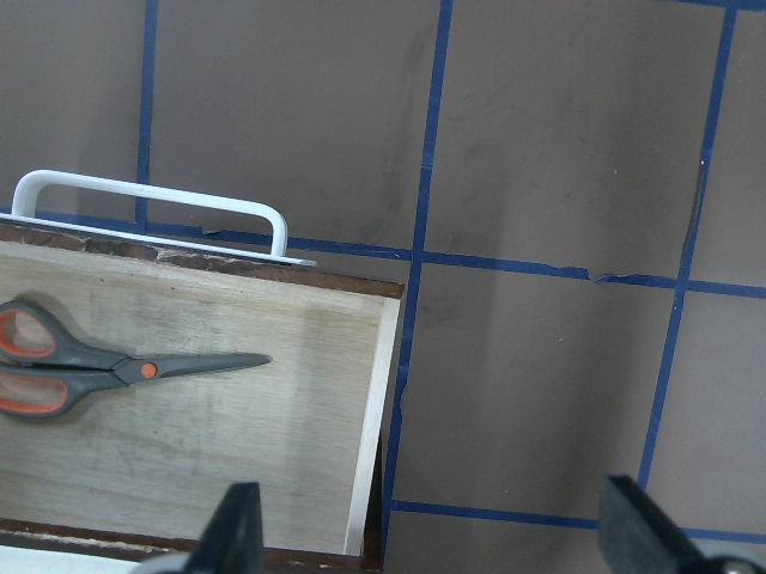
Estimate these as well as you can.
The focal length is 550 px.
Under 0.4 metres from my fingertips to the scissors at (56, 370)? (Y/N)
Y
